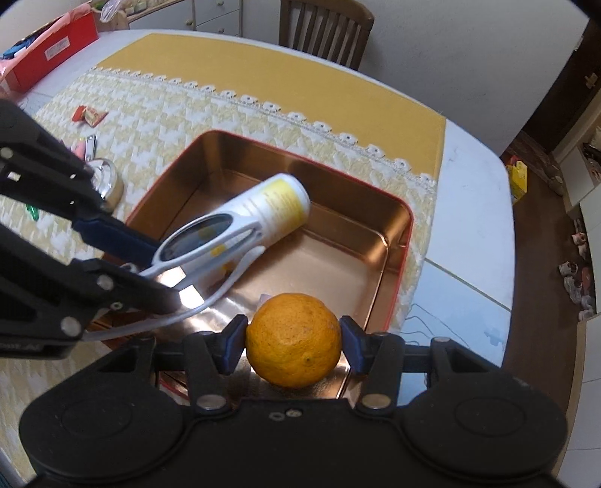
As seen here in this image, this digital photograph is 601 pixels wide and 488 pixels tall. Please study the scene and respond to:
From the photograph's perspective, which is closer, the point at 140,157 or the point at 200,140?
the point at 200,140

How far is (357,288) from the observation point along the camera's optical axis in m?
0.222

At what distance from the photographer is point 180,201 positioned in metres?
0.219

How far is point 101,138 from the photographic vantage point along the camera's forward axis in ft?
0.902

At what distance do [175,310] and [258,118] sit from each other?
257 mm

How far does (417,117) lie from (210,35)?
0.438 metres

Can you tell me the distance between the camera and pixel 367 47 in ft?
2.674

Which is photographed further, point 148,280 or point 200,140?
point 200,140

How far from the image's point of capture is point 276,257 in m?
0.230

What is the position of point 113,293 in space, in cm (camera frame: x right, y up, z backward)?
(-6.9, -1.4, -8.9)

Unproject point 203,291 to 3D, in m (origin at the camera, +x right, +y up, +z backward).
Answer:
(-0.065, -0.025, -0.191)

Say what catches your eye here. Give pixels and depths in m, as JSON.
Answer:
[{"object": "orange", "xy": [294, 340], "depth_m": 0.117}, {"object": "yellow patterned cloth", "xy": [158, 128], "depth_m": 0.285}]

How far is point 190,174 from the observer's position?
214 millimetres

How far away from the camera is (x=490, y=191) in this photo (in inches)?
11.90

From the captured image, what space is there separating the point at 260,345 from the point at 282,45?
1.245 m

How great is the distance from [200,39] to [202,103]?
0.258 metres

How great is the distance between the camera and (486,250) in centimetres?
26.0

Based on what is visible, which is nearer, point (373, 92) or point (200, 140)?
point (200, 140)
